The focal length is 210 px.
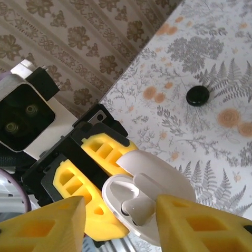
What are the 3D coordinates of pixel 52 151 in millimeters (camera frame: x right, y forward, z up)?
(-60, 164, -21)

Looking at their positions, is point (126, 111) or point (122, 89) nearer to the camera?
point (126, 111)

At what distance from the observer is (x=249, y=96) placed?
1.316 ft

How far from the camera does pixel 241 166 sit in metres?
0.364

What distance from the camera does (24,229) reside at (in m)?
0.065

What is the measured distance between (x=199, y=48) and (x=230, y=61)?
0.315 feet

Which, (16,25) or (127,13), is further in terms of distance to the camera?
(127,13)

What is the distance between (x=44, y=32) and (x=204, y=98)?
450 mm

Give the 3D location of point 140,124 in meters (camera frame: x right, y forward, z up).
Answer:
(0.036, 0.538, 0.003)

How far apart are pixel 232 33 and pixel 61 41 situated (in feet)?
1.461

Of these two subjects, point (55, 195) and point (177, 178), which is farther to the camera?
point (55, 195)

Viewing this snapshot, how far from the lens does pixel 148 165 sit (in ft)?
0.337

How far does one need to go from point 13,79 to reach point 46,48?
0.503 m

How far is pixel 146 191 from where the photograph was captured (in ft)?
0.315

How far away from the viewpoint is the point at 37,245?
5.6 centimetres

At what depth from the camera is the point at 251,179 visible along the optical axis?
1.143 ft

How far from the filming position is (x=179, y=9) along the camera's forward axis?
619mm
